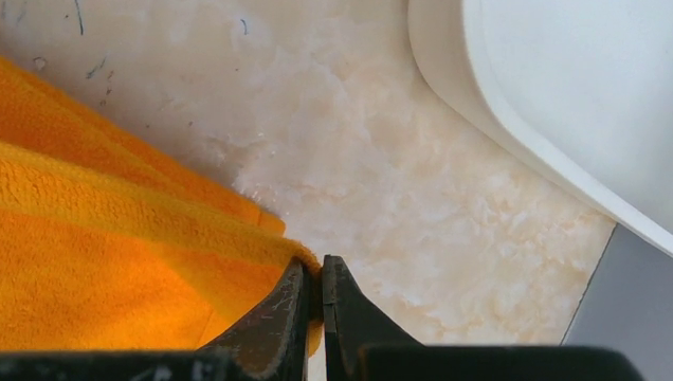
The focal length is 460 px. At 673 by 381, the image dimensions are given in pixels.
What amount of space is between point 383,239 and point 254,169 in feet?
0.282

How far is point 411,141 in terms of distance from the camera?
254 millimetres

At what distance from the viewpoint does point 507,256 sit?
1.002ft

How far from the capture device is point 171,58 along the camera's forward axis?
7.66 inches

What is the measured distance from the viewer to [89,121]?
0.600 ft

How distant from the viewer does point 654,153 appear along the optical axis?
347 millimetres

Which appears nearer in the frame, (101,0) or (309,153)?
(101,0)

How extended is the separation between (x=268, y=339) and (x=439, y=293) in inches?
8.85

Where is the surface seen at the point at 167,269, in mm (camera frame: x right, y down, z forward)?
(-78, 36, 209)

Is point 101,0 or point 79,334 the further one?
point 79,334

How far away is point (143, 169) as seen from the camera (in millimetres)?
190

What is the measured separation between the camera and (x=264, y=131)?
0.716 feet

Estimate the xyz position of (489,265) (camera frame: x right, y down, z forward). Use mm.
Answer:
(101, 49, 300)

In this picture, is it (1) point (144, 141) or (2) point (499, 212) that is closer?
(1) point (144, 141)

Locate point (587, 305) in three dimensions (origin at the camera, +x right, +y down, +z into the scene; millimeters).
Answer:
(197, 90, 355)

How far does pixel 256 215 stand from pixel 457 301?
15.0cm

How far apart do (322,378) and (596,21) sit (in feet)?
0.943

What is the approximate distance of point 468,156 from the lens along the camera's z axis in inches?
10.75

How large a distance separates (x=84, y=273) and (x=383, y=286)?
0.511 ft

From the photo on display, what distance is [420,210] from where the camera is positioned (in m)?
0.267

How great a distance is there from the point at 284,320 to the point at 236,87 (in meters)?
0.144

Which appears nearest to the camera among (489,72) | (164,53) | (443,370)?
(443,370)

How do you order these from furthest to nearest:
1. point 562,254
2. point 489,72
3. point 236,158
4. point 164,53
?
point 562,254
point 236,158
point 164,53
point 489,72
